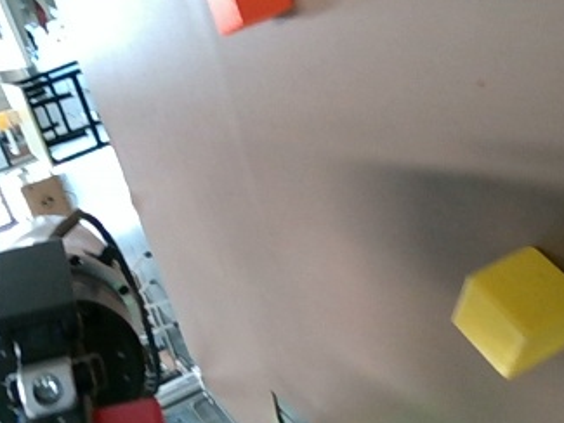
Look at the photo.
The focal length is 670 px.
would the block at pixel column 521, row 311 be more than 4 inches across
Write 1 for yes and 0 for no. 0
